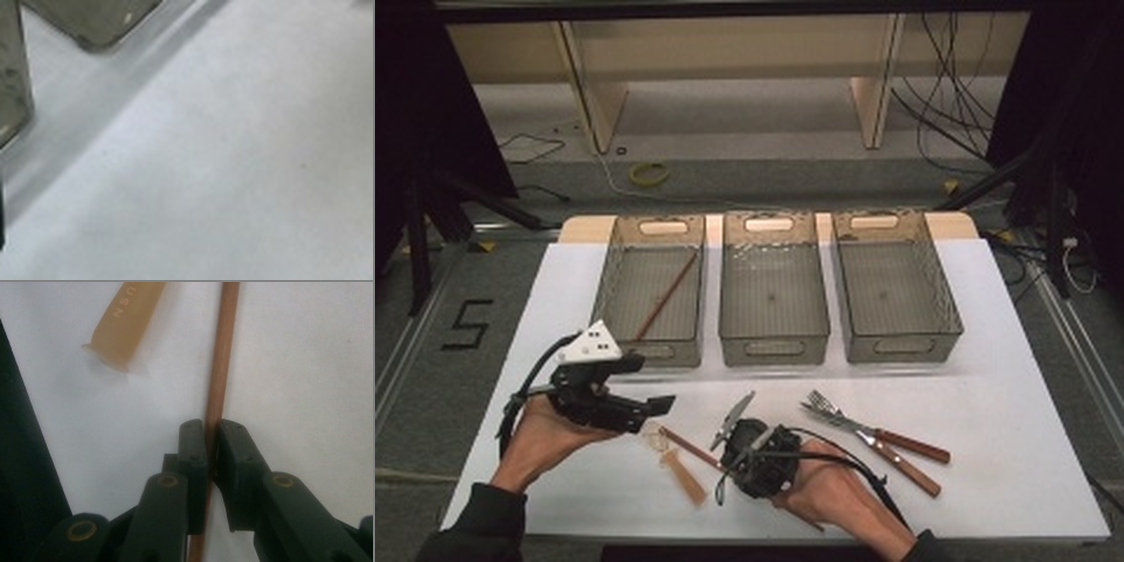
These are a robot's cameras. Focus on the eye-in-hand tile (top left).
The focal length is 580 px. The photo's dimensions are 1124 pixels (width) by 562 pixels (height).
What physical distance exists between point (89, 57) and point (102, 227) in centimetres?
7.8

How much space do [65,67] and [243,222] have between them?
3.86 inches

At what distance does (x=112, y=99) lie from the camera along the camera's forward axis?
237 millimetres

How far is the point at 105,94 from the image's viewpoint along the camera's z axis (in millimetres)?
238

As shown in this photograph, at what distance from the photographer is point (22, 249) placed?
20.1 cm

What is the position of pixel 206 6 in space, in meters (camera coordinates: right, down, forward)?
(0.009, -0.063, 0.270)

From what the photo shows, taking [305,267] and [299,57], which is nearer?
[305,267]

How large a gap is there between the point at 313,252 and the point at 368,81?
8.7cm

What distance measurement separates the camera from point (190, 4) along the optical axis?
270 millimetres

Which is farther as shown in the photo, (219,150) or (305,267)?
(219,150)

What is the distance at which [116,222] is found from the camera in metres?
0.21

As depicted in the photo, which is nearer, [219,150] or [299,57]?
[219,150]

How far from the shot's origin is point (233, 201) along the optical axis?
22.1 centimetres

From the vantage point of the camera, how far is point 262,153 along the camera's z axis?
233 mm

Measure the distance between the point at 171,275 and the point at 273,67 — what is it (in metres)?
0.10

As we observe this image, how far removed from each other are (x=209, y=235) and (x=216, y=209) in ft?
0.04

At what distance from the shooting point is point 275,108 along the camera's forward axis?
9.65 inches

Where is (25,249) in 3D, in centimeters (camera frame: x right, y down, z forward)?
(-5.6, 3.8, 20.1)

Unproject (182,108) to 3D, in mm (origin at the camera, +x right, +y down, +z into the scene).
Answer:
(-2, -13, 239)

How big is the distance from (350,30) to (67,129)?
0.14 meters

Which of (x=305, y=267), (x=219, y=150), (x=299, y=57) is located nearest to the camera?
(x=305, y=267)

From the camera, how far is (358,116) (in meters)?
0.25

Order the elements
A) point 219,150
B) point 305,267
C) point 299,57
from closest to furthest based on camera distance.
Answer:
point 305,267 < point 219,150 < point 299,57
